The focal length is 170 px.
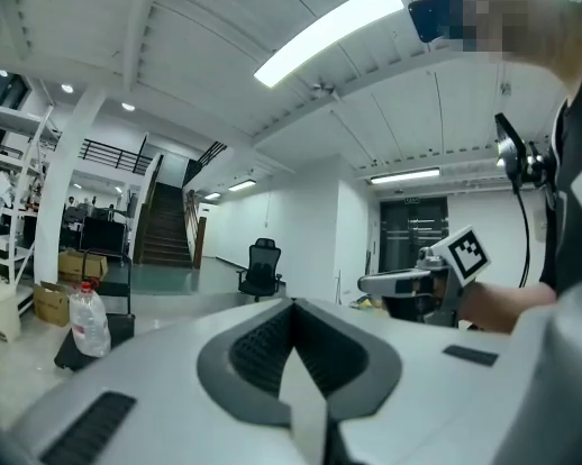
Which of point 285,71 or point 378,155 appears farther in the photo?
point 378,155

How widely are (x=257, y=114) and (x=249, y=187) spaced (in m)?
2.954

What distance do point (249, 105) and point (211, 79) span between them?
0.590 meters

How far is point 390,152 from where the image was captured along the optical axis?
98.98 inches

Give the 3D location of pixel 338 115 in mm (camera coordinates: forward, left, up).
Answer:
(1888, -632, 1546)

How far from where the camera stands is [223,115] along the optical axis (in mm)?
2065

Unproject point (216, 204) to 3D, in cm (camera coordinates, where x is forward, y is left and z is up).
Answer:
(629.4, 293.4, 104.6)

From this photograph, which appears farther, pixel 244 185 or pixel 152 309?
pixel 244 185

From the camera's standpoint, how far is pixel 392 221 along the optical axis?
4456 mm

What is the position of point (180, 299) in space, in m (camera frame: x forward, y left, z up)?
(2.032, 1.494, -0.932)

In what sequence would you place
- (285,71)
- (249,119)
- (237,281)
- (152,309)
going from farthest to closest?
(237,281) > (249,119) > (152,309) > (285,71)

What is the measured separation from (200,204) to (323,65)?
5.901 metres

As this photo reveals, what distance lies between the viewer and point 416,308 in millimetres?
212

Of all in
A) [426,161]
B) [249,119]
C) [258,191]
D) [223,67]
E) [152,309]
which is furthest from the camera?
[258,191]

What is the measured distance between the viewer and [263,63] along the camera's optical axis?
93.7 centimetres

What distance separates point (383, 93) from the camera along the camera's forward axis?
139.2 centimetres

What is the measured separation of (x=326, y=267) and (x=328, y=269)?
45mm

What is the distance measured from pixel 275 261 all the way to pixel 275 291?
1.797ft

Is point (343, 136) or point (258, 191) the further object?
point (258, 191)

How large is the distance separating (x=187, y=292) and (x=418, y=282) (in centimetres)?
273.8

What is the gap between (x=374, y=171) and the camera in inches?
121.69

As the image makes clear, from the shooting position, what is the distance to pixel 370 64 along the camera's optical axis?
1080 millimetres

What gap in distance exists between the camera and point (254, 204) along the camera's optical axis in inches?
179.38
